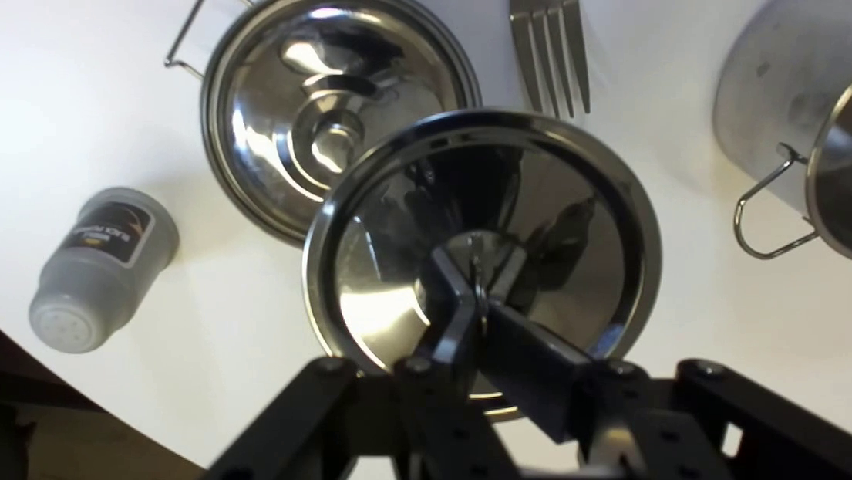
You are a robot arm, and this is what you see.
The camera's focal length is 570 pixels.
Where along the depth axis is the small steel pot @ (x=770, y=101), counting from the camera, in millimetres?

Estimated at 197 mm.

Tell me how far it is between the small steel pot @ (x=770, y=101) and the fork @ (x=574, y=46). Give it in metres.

approx 0.069 m

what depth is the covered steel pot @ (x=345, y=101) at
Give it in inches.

Maybe 7.6 in.

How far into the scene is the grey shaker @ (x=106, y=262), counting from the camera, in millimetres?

232 mm, roughly.

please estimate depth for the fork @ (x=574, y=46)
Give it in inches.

The fork @ (x=574, y=46) sits about 8.4 in away.

